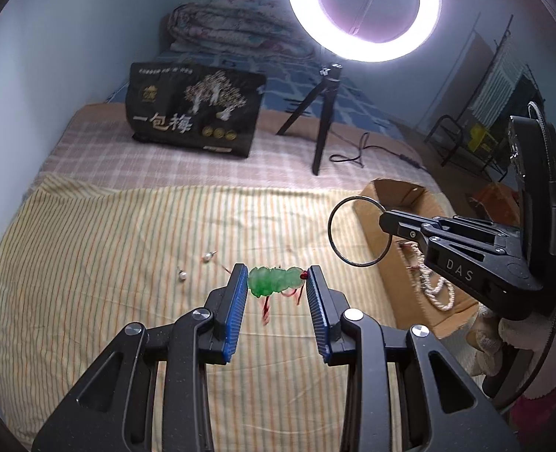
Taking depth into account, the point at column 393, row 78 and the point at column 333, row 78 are 170 cm apart.
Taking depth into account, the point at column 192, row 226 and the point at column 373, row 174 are 39 cm apart.
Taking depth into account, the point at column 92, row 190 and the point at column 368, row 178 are 51 cm apart.
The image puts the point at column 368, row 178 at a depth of 45 cm.
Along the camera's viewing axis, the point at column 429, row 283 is 31 cm out.
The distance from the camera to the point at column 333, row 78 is 32 cm.
